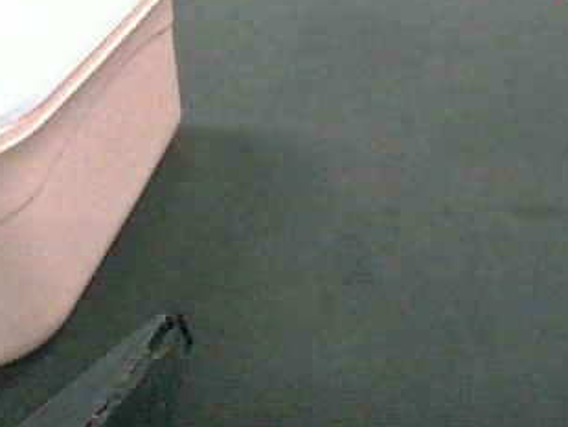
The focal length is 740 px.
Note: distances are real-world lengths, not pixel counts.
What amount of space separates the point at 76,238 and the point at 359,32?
0.46 meters

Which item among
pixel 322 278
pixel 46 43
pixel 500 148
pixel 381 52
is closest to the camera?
pixel 46 43

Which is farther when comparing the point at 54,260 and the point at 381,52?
the point at 381,52

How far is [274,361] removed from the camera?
403 millimetres

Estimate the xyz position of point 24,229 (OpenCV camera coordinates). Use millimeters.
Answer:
(-120, 7, 373)

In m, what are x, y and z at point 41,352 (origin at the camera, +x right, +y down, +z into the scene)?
(-0.127, 0.074, 0.426)

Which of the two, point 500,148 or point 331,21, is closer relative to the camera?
point 500,148

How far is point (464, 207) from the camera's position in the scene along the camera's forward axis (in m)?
0.49

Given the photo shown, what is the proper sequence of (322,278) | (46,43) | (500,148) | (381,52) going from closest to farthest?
(46,43)
(322,278)
(500,148)
(381,52)

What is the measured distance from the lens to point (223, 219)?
0.51m

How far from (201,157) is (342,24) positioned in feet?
1.00

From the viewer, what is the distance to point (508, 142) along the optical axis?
563 mm

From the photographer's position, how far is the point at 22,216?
369mm

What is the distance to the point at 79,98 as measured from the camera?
0.40m

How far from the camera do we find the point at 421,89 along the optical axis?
65.6cm

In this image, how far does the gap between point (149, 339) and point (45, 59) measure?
11.28 inches

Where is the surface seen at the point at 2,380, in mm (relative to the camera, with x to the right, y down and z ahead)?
(-142, 85, 414)

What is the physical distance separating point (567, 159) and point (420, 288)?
189 millimetres

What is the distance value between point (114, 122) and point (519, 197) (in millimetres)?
269

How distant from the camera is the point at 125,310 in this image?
44.6cm

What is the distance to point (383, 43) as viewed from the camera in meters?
0.75

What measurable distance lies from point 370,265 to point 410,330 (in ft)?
0.20

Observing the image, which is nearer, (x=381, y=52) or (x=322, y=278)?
(x=322, y=278)
